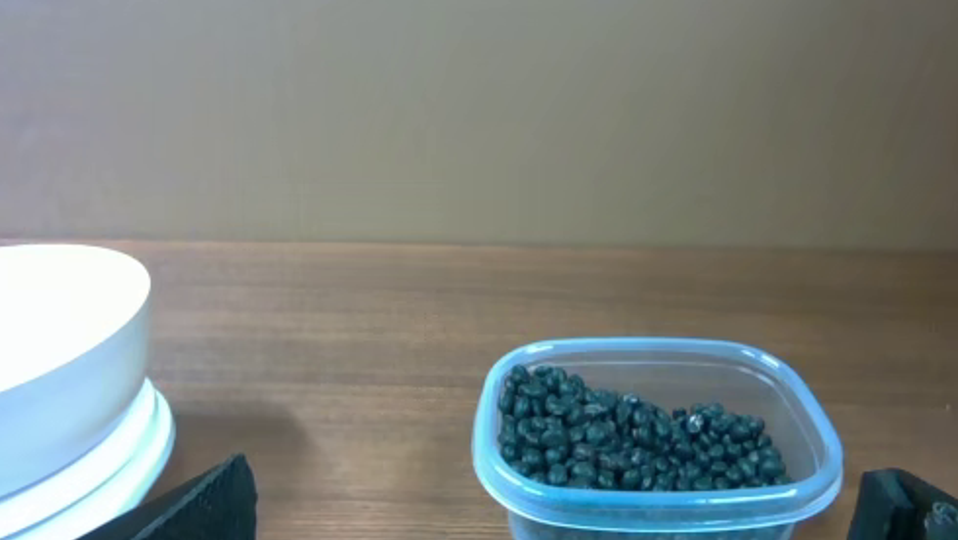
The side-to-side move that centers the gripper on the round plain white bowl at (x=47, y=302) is 0.295 metres to the left.
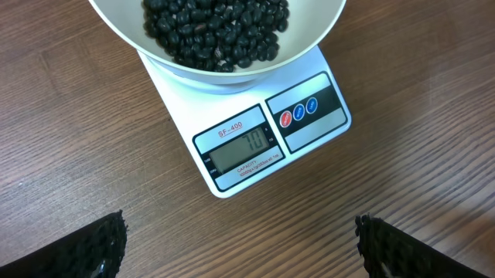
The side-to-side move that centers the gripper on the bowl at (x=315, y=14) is 0.049 metres to the right.
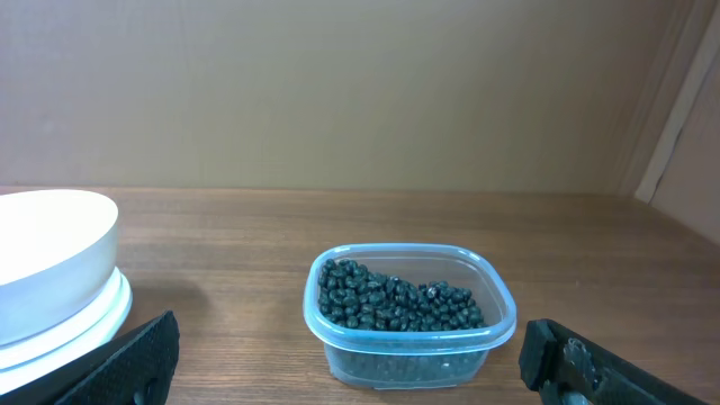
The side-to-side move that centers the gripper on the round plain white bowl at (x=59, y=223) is 0.295 metres to the left.
